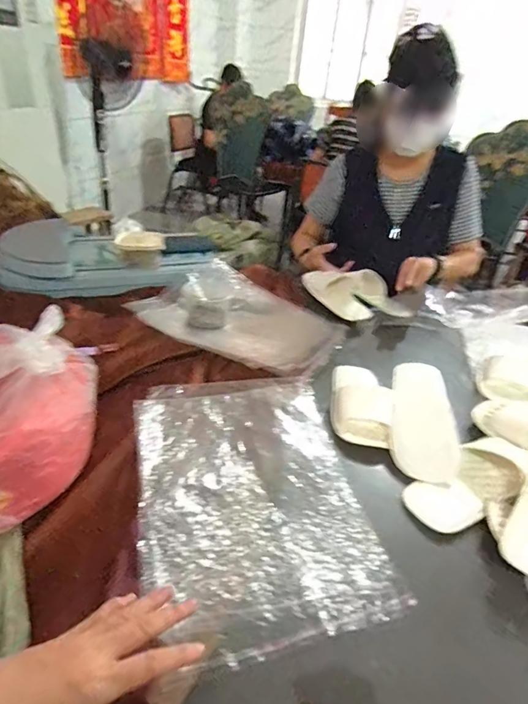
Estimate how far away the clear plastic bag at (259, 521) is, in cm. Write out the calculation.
Opposite edges: (259, 380), (259, 660)
Physical size ≈ 38.9 cm
Size in the image = 660 − 380 = 280 px
Focal length ≈ 440 px
Depth = focal length × physical size ÷ size in the image = 440 × 38.9 ÷ 280 = 61.1 cm
